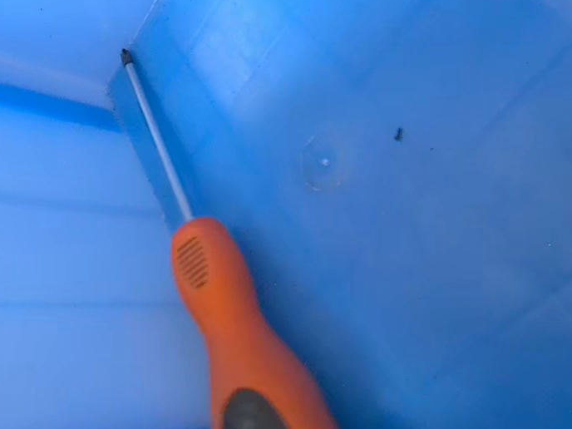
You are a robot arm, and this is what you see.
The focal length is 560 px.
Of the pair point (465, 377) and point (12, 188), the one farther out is point (12, 188).
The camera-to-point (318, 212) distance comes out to 0.16m.
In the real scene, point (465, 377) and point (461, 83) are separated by 0.06m, point to point.
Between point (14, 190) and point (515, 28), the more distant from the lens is point (14, 190).
